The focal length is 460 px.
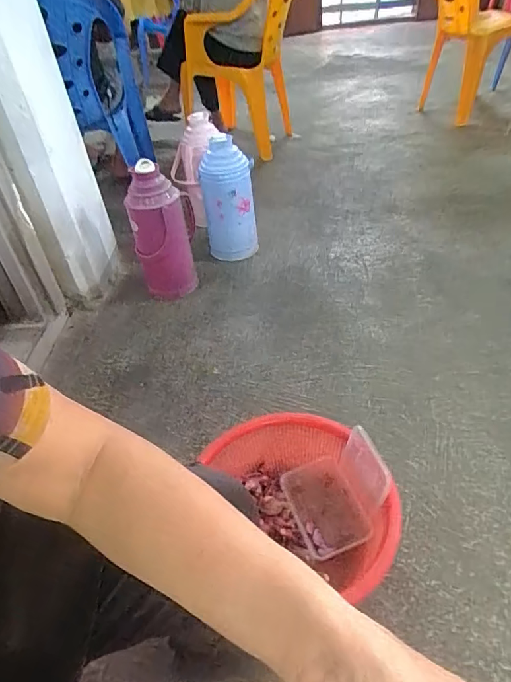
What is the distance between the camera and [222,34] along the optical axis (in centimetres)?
208.0

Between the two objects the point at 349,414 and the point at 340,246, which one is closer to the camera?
the point at 349,414

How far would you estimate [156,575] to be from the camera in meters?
0.307

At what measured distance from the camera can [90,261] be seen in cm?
133.7

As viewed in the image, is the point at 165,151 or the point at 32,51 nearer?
the point at 32,51

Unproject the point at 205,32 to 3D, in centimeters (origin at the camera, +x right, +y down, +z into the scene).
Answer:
(-22.8, -141.0, 210.3)

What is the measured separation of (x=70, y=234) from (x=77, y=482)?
3.627ft

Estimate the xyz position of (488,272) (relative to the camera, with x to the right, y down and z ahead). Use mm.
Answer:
(653, -192, 1289)

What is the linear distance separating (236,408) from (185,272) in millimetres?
486

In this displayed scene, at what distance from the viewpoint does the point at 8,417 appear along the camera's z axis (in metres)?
0.280

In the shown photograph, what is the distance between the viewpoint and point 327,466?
834mm

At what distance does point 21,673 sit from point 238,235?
1272 mm

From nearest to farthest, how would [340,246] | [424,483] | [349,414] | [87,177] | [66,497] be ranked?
[66,497], [424,483], [349,414], [87,177], [340,246]

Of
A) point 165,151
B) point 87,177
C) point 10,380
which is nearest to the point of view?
point 10,380

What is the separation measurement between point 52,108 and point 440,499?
1287mm

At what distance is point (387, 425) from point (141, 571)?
0.744m

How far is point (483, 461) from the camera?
34.55 inches

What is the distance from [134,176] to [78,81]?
0.535m

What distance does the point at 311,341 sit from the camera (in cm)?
118.5

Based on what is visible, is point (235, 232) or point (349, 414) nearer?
point (349, 414)

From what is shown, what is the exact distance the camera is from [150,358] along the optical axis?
1.210 m

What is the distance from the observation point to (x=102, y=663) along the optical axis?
68.5cm

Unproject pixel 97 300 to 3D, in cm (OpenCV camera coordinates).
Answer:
(-48.2, -12.4, 140.1)
